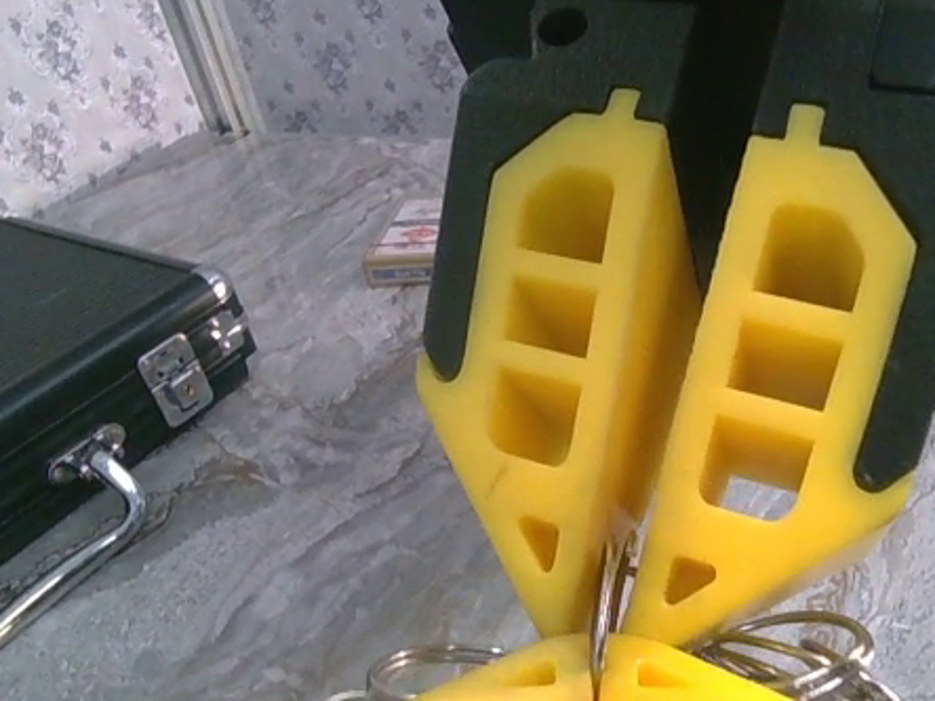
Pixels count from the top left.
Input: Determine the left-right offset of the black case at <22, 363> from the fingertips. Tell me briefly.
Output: 24.5 cm left, more or less.
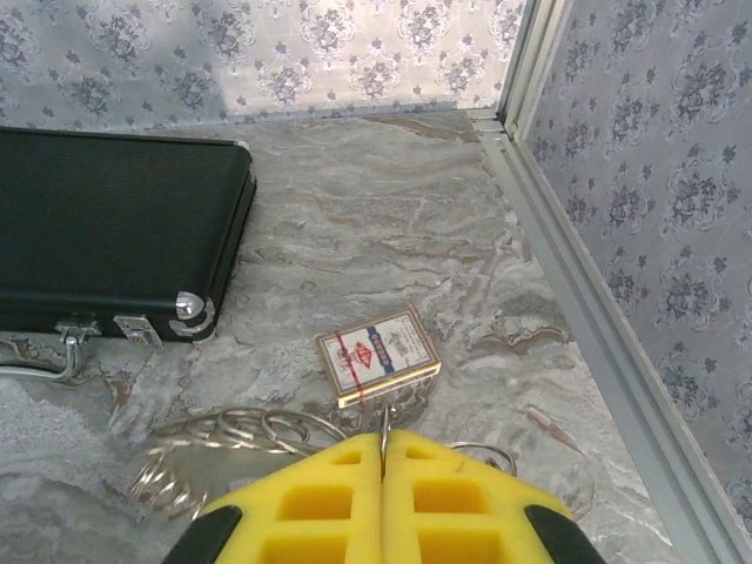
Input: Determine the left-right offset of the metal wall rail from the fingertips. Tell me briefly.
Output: 20.3 cm right, more or less.
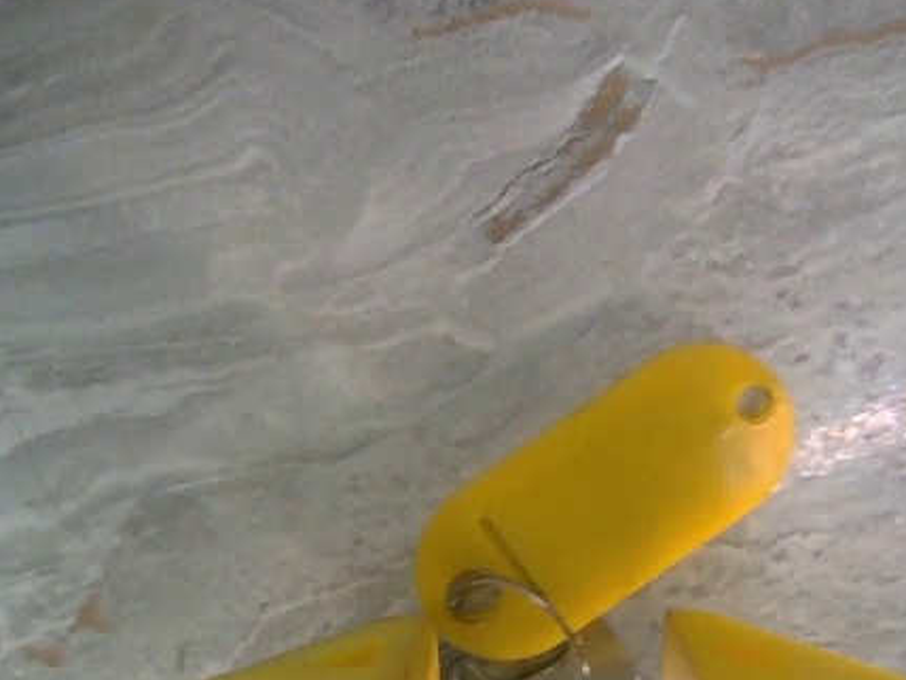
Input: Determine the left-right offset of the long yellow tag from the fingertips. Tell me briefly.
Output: 0.7 cm right, more or less.
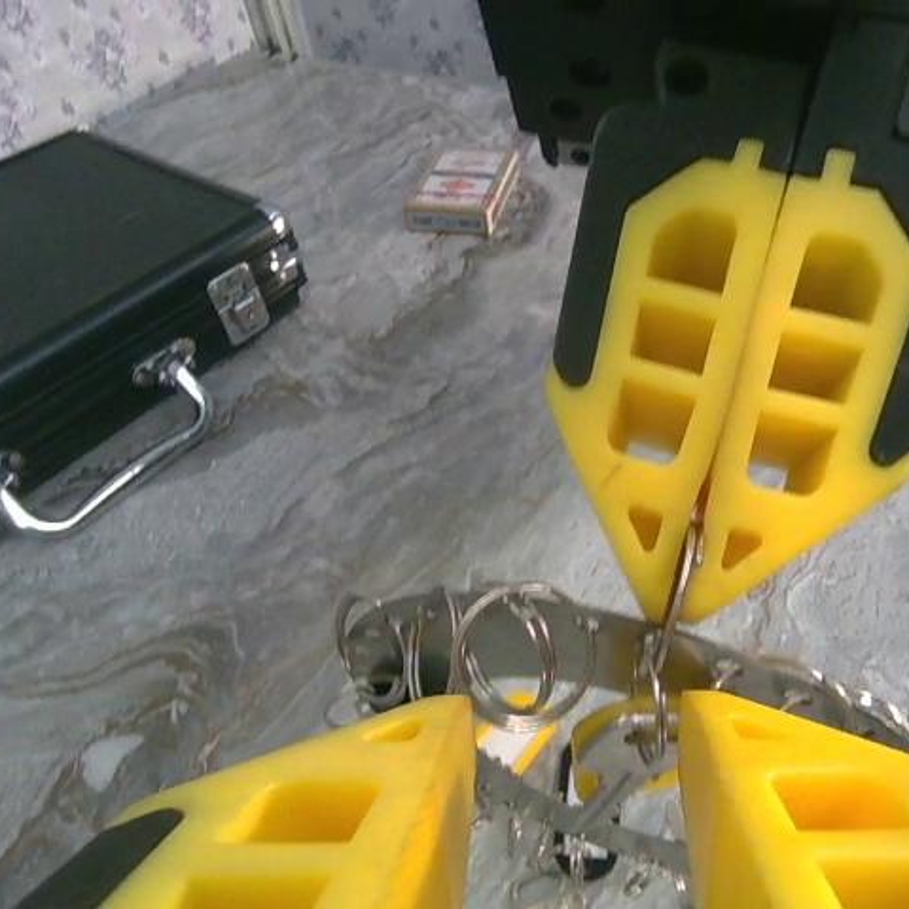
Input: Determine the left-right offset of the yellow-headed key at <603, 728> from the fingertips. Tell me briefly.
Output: 0.5 cm right, more or less.
